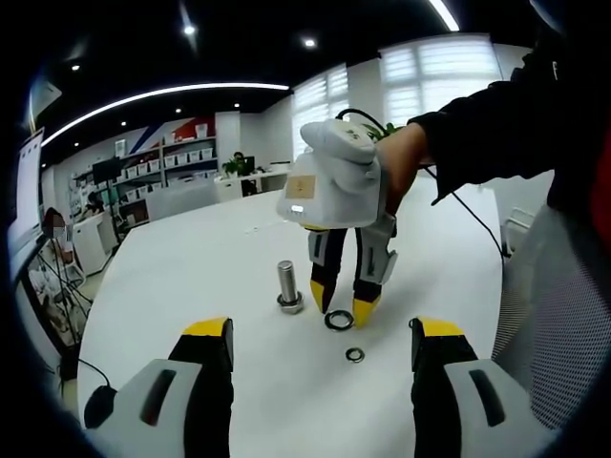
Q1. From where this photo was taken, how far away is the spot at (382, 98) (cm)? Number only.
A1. 227

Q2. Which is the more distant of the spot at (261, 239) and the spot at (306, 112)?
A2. spot at (306, 112)

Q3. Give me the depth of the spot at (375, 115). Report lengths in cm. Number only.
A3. 247

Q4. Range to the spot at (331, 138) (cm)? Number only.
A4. 10

